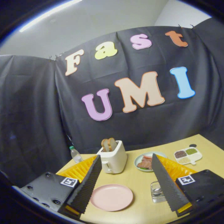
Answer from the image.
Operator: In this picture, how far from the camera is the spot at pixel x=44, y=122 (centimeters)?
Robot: 93.1
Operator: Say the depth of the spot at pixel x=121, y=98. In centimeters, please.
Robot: 89.1
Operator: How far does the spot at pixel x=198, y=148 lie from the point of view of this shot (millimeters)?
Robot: 471
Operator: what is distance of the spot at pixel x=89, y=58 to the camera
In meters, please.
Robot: 0.960
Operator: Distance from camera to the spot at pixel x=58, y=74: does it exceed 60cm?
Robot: Yes.
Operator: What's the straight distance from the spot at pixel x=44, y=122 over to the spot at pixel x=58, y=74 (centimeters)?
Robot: 68.2
